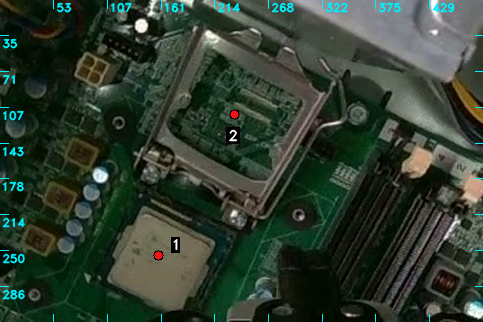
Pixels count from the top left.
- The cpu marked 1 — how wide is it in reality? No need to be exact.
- 3 cm
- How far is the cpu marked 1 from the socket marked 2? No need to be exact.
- They're about 6 cm apart.
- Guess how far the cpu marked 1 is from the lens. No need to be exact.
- Somewhere near 21 cm.
